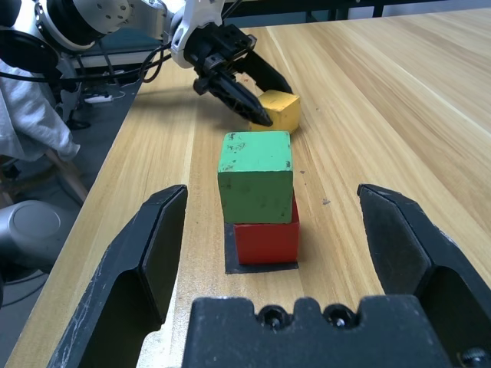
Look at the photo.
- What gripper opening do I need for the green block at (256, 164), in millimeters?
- Approx. 38 mm.
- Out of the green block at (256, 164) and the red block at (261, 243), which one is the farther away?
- The red block.
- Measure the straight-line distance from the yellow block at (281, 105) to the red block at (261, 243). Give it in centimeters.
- Approx. 15.9 cm.
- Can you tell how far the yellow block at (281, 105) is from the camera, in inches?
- Approx. 11.6 in.
